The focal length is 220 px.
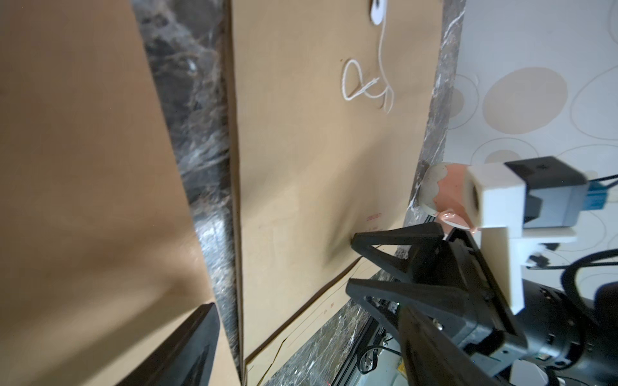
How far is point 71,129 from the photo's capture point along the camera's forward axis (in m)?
0.061

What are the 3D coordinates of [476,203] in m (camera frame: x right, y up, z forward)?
(0.108, -0.006, 0.137)

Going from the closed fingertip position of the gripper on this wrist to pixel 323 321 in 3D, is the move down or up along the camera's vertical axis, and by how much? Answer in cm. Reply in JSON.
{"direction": "down", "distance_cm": 6.5}

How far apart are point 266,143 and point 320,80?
0.053 metres

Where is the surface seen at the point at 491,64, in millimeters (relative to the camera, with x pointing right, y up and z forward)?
(322, 210, 376)

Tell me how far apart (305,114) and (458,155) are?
490 millimetres

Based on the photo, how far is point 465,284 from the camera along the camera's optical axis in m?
0.153

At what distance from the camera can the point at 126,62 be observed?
66 millimetres

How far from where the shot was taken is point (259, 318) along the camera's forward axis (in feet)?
0.460

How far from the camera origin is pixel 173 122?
0.268ft

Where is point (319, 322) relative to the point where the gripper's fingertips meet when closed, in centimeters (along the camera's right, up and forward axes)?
(1.2, -6.1, 10.4)

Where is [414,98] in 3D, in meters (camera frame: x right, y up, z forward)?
(0.122, 0.100, 0.243)

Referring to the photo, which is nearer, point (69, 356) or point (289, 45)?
point (69, 356)

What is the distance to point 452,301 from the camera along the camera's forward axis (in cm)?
14.3

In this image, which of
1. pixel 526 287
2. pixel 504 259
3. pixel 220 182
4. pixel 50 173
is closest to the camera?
pixel 50 173

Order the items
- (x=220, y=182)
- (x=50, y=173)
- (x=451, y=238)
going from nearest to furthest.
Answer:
(x=50, y=173)
(x=220, y=182)
(x=451, y=238)

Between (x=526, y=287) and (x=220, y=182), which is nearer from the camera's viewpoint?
(x=220, y=182)

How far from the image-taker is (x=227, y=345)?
4.80 inches

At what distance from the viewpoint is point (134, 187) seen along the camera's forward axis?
75mm

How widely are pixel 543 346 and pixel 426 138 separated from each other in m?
0.247

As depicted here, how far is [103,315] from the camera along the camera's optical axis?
0.077 m

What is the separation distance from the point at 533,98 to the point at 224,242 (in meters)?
0.524

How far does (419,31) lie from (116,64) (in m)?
0.255

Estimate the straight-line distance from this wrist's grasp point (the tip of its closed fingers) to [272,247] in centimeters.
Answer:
4.8

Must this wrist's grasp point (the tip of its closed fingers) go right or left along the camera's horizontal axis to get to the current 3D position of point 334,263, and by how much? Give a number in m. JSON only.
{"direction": "right", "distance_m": 0.025}

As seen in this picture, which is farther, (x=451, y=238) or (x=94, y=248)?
(x=451, y=238)
